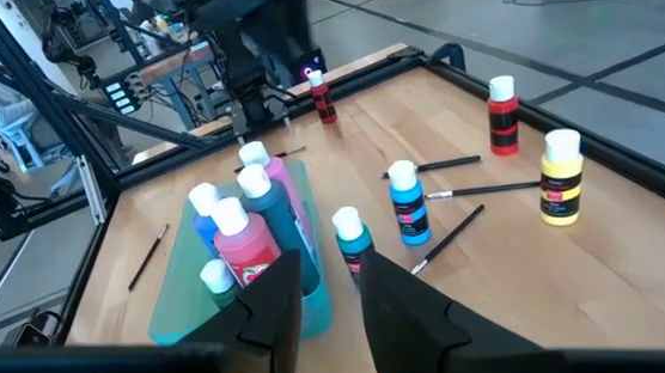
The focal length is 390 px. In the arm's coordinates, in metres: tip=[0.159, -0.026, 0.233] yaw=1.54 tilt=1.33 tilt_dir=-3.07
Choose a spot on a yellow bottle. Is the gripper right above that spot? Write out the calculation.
Yellow bottle: at (559, 193)
Going straight down, the gripper lands: below the picture
Gap right in the picture: about 0.179 m
Gap up in the picture: about 0.231 m
Picture right, in the arm's axes = (cos(yaw), sin(yaw)) = (cos(1.54), sin(1.54)) = (0.031, 1.000)
Picture up, in the arm's axes = (-sin(yaw), cos(yaw)) = (-1.000, 0.031)
Move = gap right * picture right + gap up * picture up = 0.179 * (0.031, 1.000) + 0.231 * (-1.000, 0.031) = (-0.225, 0.186) m
Goal = tip + move = (0.159, -0.026) + (-0.225, 0.186) = (-0.066, 0.160) m
Distance to move = sqrt((-0.225)^2 + 0.186^2) = 0.292 m
Lined up (within 0.02 m)? 0.292 >= 0.02, so no
